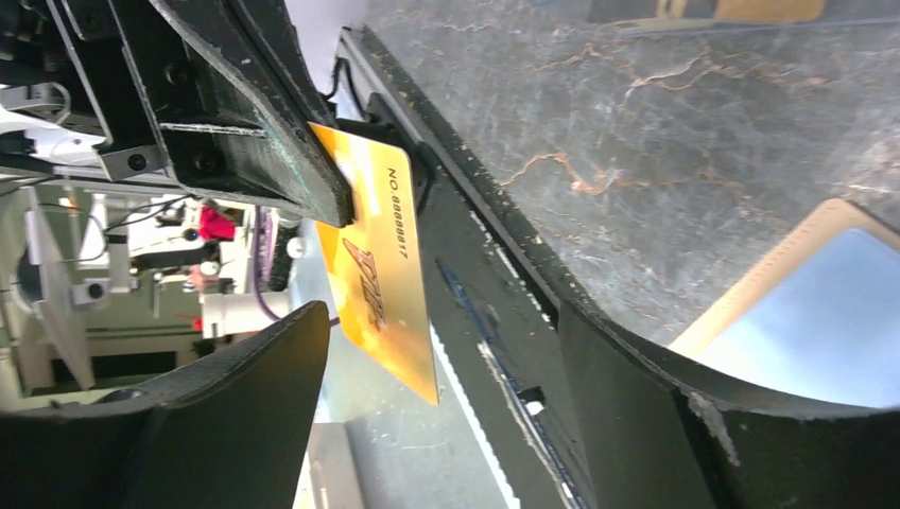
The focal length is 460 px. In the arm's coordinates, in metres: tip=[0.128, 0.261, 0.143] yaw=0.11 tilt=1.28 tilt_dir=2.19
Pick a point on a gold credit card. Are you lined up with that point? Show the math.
Gold credit card: pixel (369, 249)
Going straight down, the gripper lands at: (444, 308)
Error right in the image ≈ 0.004 m
Error up in the image ≈ 0.017 m
Image right, in the arm's axes = (cos(yaw), sin(yaw)) = (cos(0.11), sin(0.11)) = (0.994, 0.110)
Image up, in the arm's axes = (-sin(yaw), cos(yaw)) = (-0.110, 0.994)
Move = error right × image right + error up × image up = 0.004 × (0.994, 0.110) + 0.017 × (-0.110, 0.994) = (0.002, 0.017) m
Goal = tip + move = (0.128, 0.261) + (0.002, 0.017) = (0.130, 0.278) m
Distance to move = √(0.002² + 0.017²) = 0.017 m
Lined up (within 0.02 m)? 0.017 < 0.02, so yes
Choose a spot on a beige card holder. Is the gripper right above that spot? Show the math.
Beige card holder: pixel (835, 216)
Going straight down, the gripper lands at: (444, 308)
Error right in the image ≈ 0.061 m
Error up in the image ≈ 0.033 m
Image right, in the arm's axes = (cos(yaw), sin(yaw)) = (cos(0.11), sin(0.11)) = (0.994, 0.110)
Image up, in the arm's axes = (-sin(yaw), cos(yaw)) = (-0.110, 0.994)
Move = error right × image right + error up × image up = 0.061 × (0.994, 0.110) + 0.033 × (-0.110, 0.994) = (0.057, 0.040) m
Goal = tip + move = (0.128, 0.261) + (0.057, 0.040) = (0.185, 0.301) m
Distance to move = √(0.057² + 0.040²) = 0.070 m
Lined up (within 0.02 m)? 0.070 ≥ 0.02, so no
